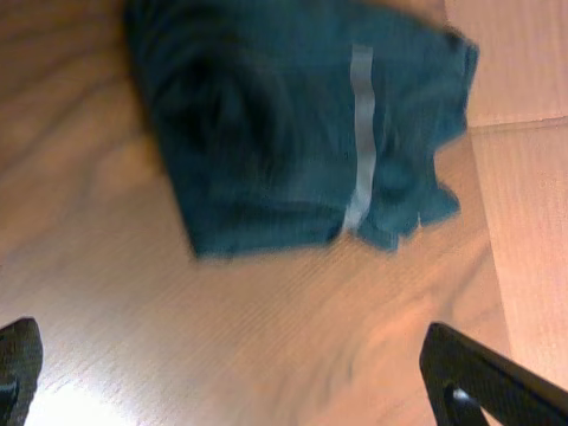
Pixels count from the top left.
What side-to-side motion aligns the claw with the black garment at (243,59)?
Right by 5 mm
Which one, up or down in the camera frame, makes the tool point straight at the black garment at (243,59)?
Up
Camera-to-black garment at (243,59) range?
187 mm
